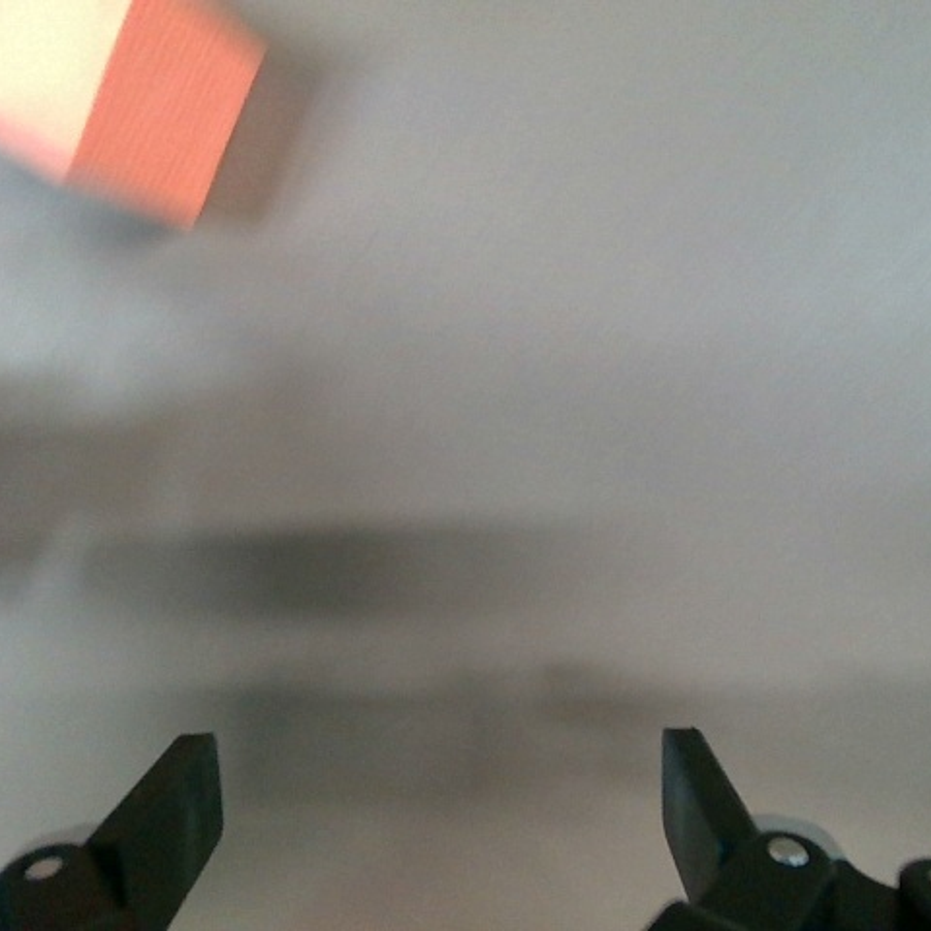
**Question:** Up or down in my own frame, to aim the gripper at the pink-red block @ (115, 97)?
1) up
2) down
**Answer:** 1

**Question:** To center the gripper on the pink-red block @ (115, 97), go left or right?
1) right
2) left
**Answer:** 2

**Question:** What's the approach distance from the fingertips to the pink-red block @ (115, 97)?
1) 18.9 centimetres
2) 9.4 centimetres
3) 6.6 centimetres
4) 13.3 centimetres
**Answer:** 3

